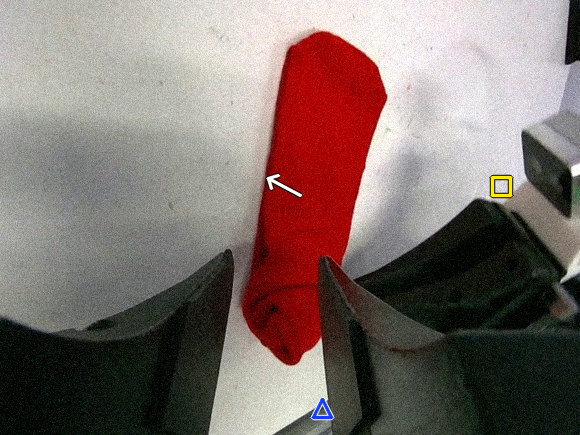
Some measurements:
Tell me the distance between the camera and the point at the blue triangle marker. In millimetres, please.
282
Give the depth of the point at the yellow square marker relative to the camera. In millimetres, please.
471
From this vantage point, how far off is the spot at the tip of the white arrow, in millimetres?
189
